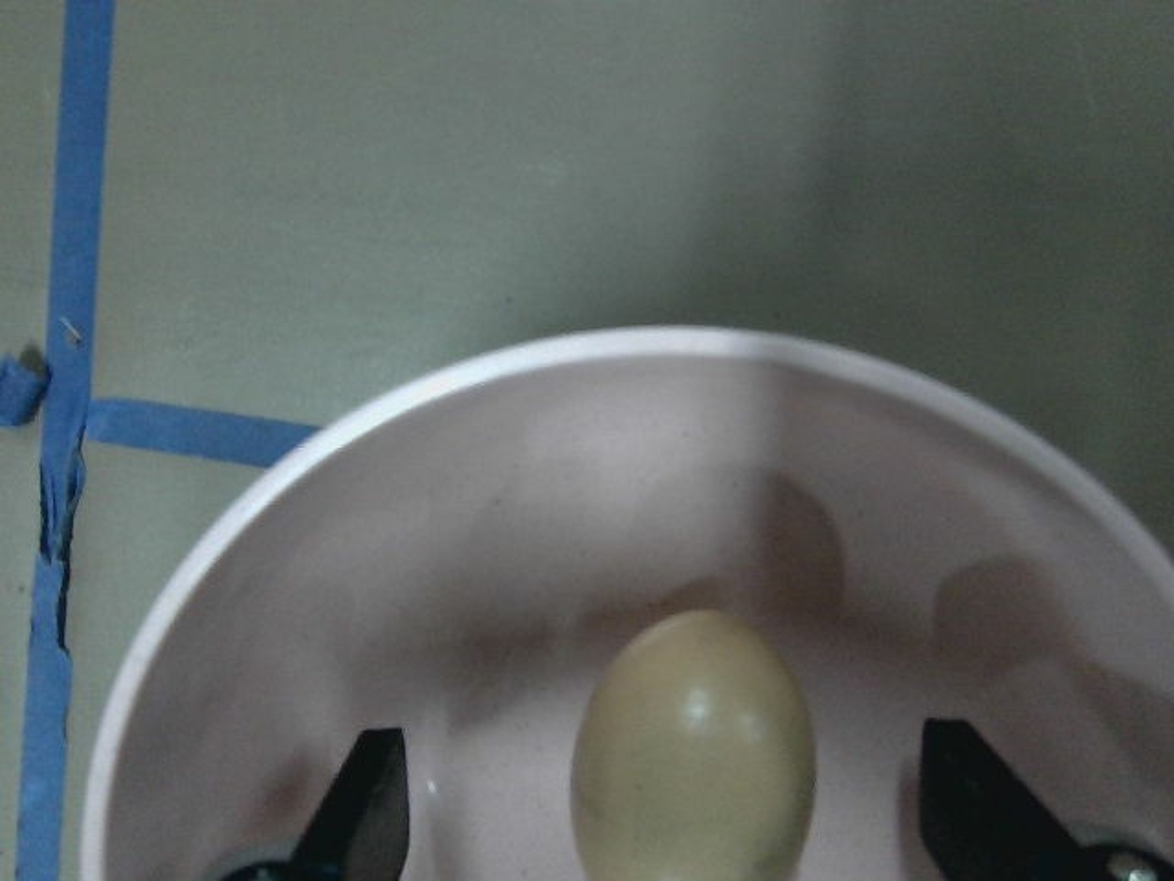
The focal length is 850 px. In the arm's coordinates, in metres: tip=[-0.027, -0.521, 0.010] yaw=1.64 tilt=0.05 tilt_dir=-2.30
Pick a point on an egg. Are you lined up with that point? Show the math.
Egg: at (692, 749)
Going straight down, the gripper lands at: (657, 749)
Error right in the picture ≈ 0.006 m
Error up in the picture ≈ 0.009 m
Picture right, in the arm's axes = (cos(yaw), sin(yaw)) = (cos(1.64), sin(1.64)) = (-0.069, 0.998)
Picture up, in the arm's axes = (-sin(yaw), cos(yaw)) = (-0.998, -0.069)
Move = error right × picture right + error up × picture up = 0.006 × (-0.069, 0.998) + 0.009 × (-0.998, -0.069) = (-0.009, 0.005) m
Target = tip + move = (-0.027, -0.521) + (-0.009, 0.005) = (-0.036, -0.516) m
Distance to move = √((-0.009)² + 0.005²) = 0.010 m
Lined up (within 0.02 m)? 0.010 < 0.02, so yes
